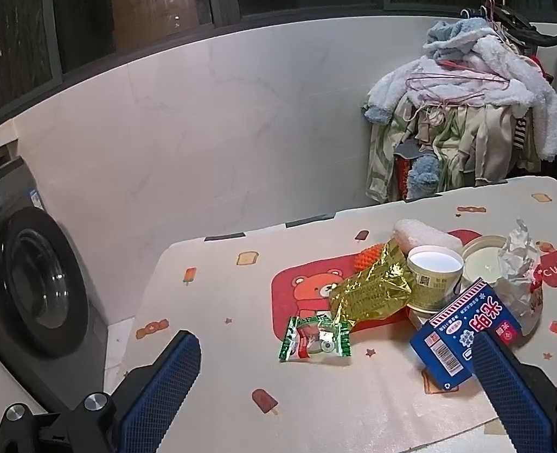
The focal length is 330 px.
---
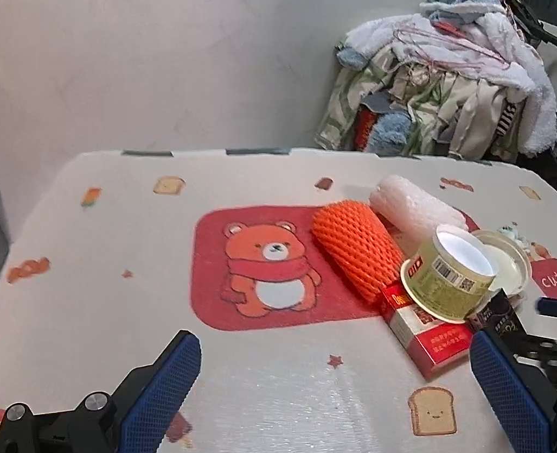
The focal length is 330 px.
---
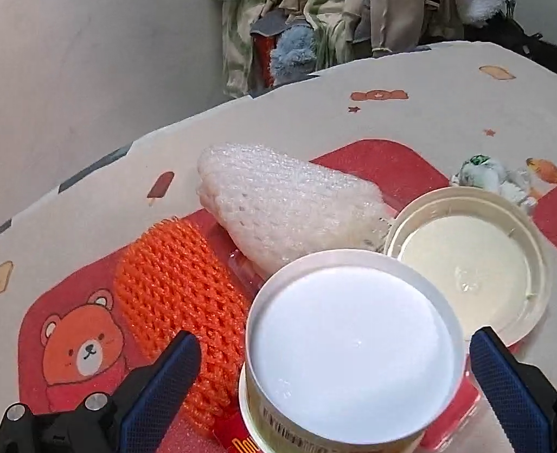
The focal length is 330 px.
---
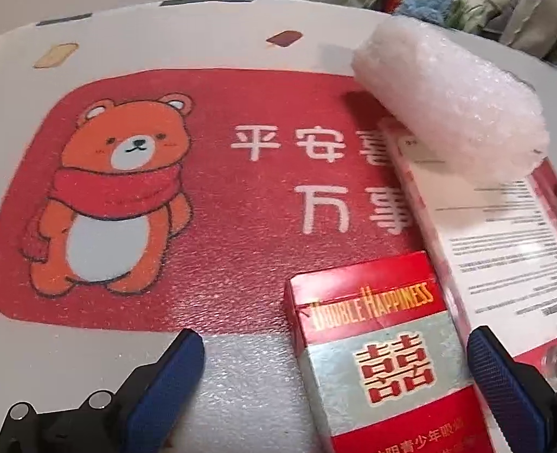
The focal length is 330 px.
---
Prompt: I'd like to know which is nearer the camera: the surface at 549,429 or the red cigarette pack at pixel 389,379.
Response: the surface at 549,429

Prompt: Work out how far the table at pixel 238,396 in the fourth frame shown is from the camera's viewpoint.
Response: approx. 112 mm

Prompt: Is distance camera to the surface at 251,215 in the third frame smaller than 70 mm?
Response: no

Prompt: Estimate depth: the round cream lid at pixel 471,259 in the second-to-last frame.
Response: approx. 156 mm

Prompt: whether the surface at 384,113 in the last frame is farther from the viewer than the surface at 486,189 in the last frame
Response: yes

